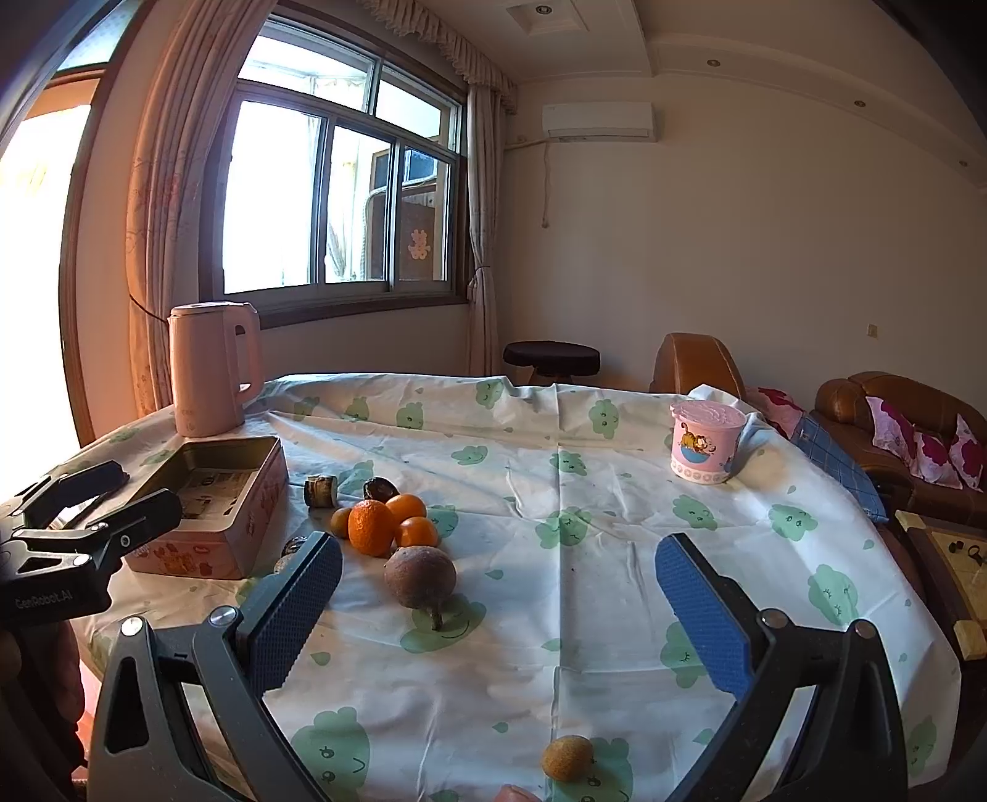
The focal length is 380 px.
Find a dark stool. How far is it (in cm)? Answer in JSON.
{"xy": [553, 360], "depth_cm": 213.1}
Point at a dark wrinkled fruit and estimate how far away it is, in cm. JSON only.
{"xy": [378, 488], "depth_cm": 35.2}
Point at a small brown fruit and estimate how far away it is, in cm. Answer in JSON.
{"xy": [419, 575], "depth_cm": 22.6}
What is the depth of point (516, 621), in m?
0.23
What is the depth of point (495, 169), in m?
2.18
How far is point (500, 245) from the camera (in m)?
2.54
